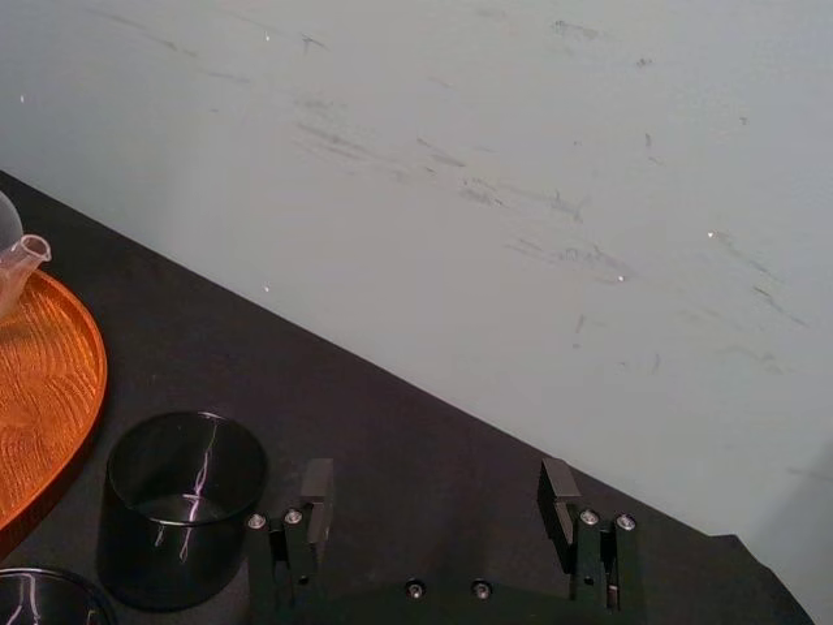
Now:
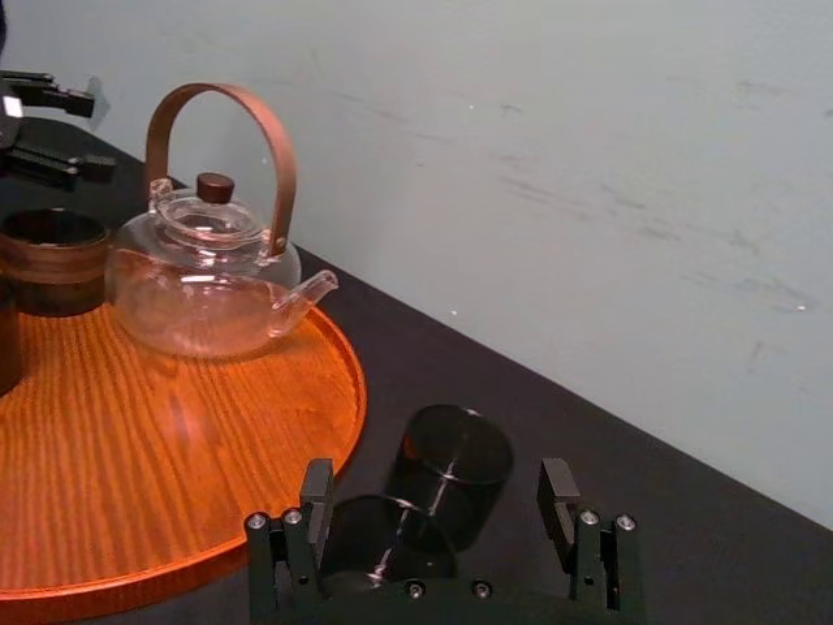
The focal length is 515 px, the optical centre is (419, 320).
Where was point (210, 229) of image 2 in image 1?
out of view
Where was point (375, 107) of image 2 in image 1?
[151, 33]
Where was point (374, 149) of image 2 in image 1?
[154, 87]
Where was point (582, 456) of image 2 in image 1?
[395, 452]
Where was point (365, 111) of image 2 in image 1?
[138, 37]
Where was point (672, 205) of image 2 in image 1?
[491, 164]
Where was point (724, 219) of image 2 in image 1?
[544, 181]
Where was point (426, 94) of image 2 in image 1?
[211, 19]
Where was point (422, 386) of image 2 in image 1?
[203, 380]
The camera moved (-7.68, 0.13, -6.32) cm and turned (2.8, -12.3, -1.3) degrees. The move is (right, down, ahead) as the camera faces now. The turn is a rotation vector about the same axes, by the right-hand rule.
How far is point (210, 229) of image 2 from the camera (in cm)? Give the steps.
Match in image 1: out of view, so can't triangulate
Depth by eye ~ 36.7 cm
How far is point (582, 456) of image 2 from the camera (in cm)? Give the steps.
Match in image 1: (395, 452)
Lens distortion: small
With the camera's turn undone = (395, 452) rotated by (-2.8, 12.3, 1.3) degrees = (503, 482)
Disparity in x = 503 - 582 = -79 px
Pixels from centre = 503 - 419 = 84 px
Depth = (focal length * move right - pixels from centre * move ahead) / disparity = (515 * (-7.68) - 84 * (-6.32)) / (-79) = (-3955.2 - (-530.88)) / (-79) = -3424.32 / (-79) = 43.3 cm
